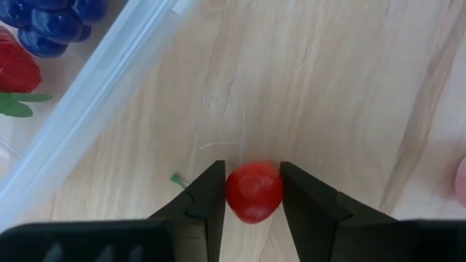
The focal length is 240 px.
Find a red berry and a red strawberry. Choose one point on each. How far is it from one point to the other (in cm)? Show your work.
Red berry: at (255, 184), depth ~ 9.4 cm
Red strawberry: at (20, 72), depth ~ 9.8 cm
Offset across the image ~ 10.9 cm
Depth offset = 9.8 - 9.4 = 0.4 cm
Total distance = sqrt(offset across the image**2 + depth offset**2) = sqrt(10.9**2 + 0.4**2) = 10.9 cm
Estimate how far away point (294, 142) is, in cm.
11.0
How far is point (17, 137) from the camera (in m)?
0.121
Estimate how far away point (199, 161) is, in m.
0.115
